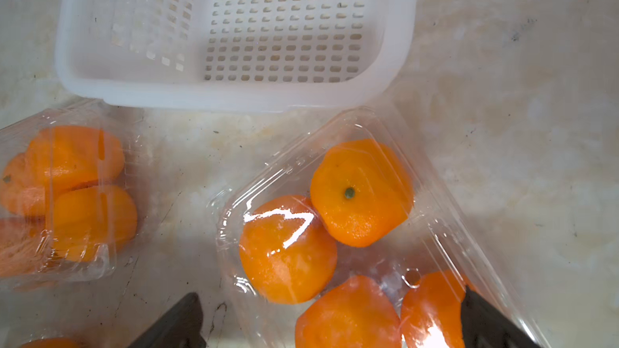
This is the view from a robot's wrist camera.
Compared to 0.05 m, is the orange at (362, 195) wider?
Yes.
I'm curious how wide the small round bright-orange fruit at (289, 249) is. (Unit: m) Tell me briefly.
About 0.065 m.
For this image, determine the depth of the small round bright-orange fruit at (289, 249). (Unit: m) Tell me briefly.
Roughly 0.190 m from the viewpoint.
